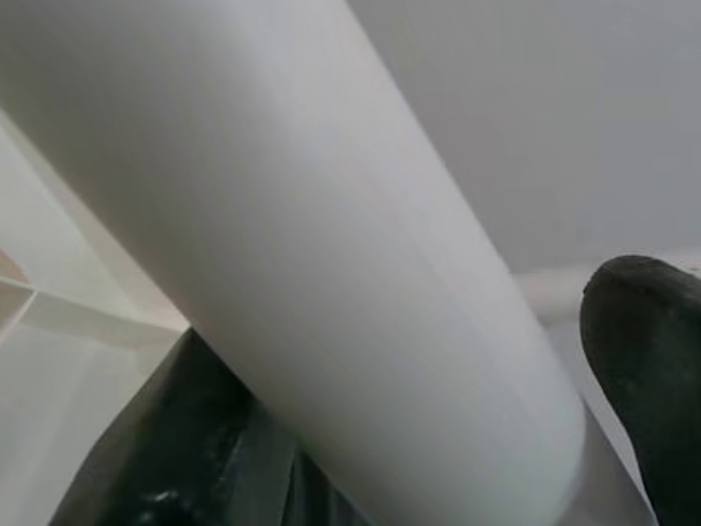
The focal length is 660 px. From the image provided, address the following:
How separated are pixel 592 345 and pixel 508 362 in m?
0.037

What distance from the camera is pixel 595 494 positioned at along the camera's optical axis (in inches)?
2.83

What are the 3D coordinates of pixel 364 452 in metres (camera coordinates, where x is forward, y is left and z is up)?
(0.066, -0.001, -0.019)

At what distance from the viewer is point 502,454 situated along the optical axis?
0.216ft

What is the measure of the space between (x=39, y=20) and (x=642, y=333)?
7.4 cm

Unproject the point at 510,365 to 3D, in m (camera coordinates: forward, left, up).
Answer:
(0.066, -0.016, -0.010)

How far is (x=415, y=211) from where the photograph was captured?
0.198 feet

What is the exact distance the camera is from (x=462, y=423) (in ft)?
0.211

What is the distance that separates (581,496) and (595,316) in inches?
1.26

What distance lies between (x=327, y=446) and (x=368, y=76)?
0.037m

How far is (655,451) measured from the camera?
0.073 meters

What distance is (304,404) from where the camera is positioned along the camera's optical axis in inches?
2.53

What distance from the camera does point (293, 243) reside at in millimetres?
57

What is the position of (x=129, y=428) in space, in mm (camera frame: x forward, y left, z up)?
(62, 20, -15)

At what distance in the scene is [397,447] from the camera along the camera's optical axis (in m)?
0.065

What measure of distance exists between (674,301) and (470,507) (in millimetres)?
34

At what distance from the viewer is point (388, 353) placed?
6.1 centimetres
